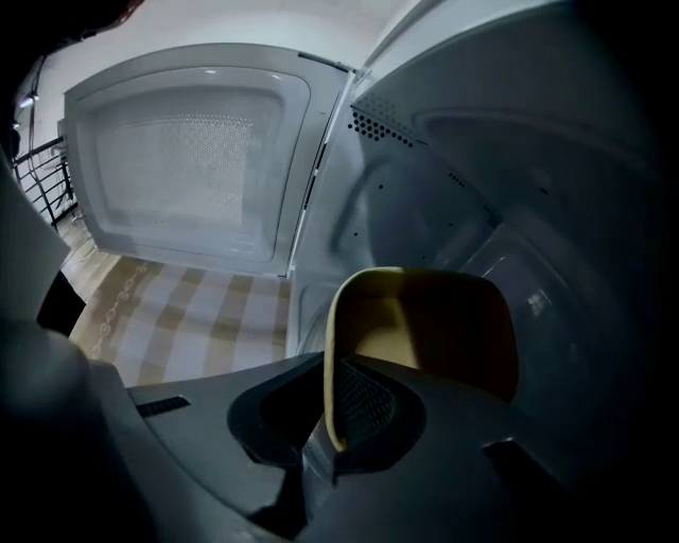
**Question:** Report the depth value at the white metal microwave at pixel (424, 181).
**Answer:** Around 146 mm.

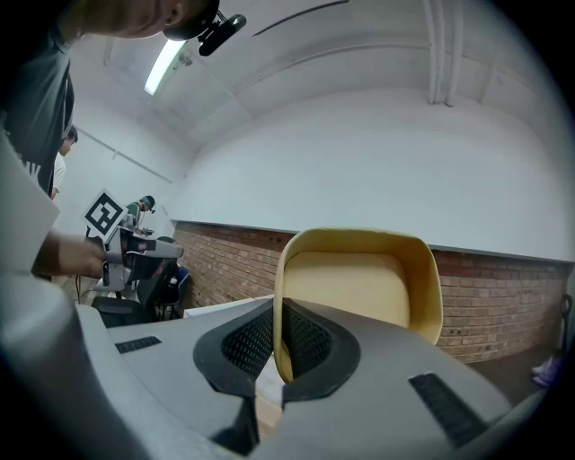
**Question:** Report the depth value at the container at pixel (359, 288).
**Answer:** Around 134 mm.

